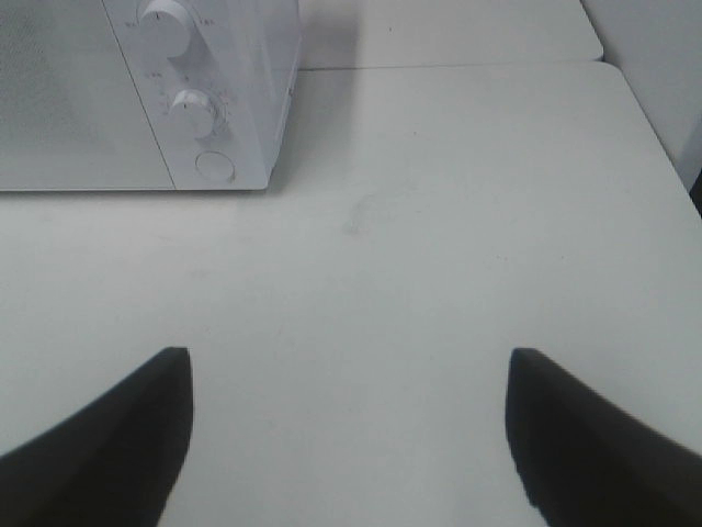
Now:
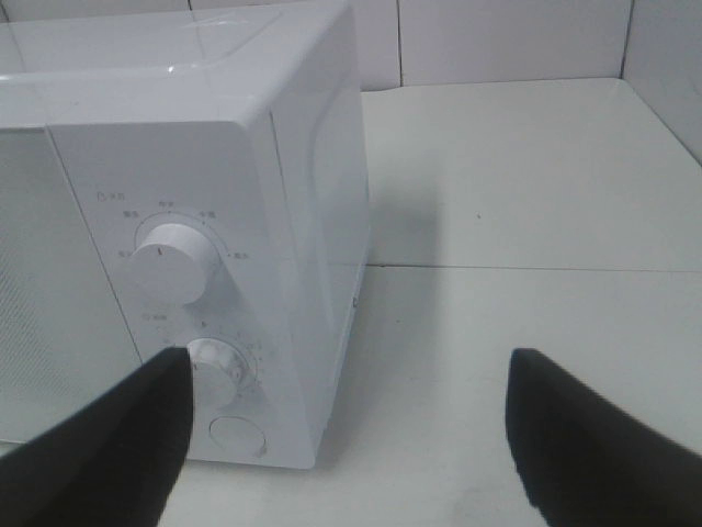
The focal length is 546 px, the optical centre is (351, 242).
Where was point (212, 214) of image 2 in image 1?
out of view
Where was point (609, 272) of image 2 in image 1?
[483, 67]
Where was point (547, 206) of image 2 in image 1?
[446, 20]
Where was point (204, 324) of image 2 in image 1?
[187, 78]
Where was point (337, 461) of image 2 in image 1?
[283, 189]
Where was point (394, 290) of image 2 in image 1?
[321, 86]
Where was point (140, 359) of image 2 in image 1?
[143, 109]
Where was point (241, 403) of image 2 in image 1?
[216, 140]
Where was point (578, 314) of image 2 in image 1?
[455, 96]
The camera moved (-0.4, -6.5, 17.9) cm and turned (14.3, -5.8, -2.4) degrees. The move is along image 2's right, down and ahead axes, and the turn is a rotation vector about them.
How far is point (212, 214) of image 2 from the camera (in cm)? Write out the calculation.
Match in image 1: out of view, so can't triangulate
Depth by eye ≈ 25.6 cm
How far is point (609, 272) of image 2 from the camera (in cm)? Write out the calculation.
Match in image 1: (483, 67)
Lens distortion: small
Corrected for the turn = (483, 67) rotated by (-14.3, 5.8, 2.4) degrees = (540, 213)
Disparity in x = 540 - 609 = -69 px
Pixels from centre = 540 - 351 = 189 px
Depth = (focal length × move right - pixels from centre × move ahead) / disparity = (546 × (-0.4) - 189 × 17.9) / (-69) = (-218.4 - 3383.1) / (-69) = -3601.5 / (-69) = 52.2 cm
